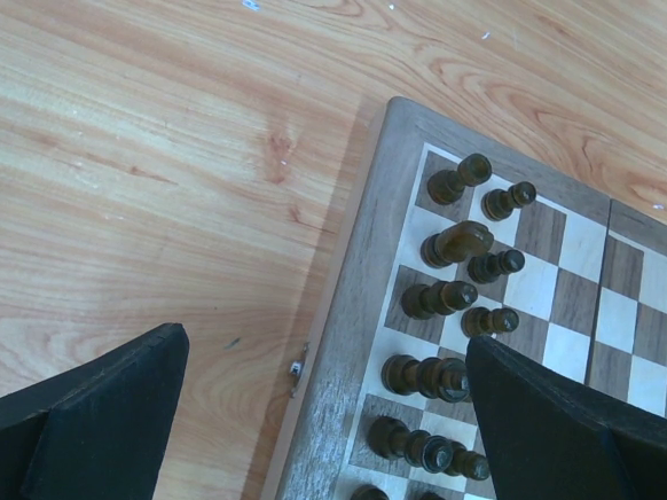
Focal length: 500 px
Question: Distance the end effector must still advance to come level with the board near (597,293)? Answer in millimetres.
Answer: The board near (597,293): 87 millimetres.

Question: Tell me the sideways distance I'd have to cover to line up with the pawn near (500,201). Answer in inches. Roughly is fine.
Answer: Estimate: 3 inches to the right.

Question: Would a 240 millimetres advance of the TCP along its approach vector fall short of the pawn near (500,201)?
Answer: No.

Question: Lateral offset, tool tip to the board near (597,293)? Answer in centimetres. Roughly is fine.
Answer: Estimate: 15 centimetres to the right.

